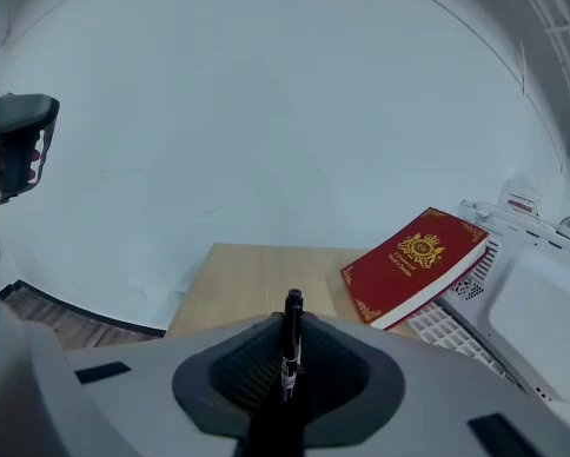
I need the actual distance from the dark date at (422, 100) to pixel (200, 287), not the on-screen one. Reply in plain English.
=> I don't see a dark date.
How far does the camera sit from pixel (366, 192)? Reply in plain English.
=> Depth: 71.2 centimeters.
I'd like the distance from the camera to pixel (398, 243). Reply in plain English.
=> Close to 35.9 centimeters.
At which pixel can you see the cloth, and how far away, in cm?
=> I don't see any cloth in this image.
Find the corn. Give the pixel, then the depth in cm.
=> I can't tell, because I don't see any corn.
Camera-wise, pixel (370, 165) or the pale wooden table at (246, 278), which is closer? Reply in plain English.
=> The nearer one is the pale wooden table at (246, 278).
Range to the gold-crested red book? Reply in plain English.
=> 28.9 centimeters or so.
